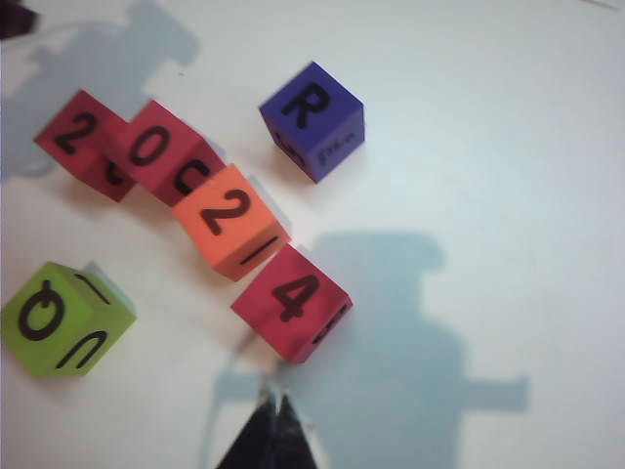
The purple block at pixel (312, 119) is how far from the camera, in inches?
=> About 11.4 inches.
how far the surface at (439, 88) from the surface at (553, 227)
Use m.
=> About 0.131 metres.
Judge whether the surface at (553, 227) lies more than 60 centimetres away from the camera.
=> No.
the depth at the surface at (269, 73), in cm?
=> About 36.3 centimetres.
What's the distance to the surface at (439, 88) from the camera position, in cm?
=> About 34.0 centimetres.
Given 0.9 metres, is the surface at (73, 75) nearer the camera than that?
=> Yes.
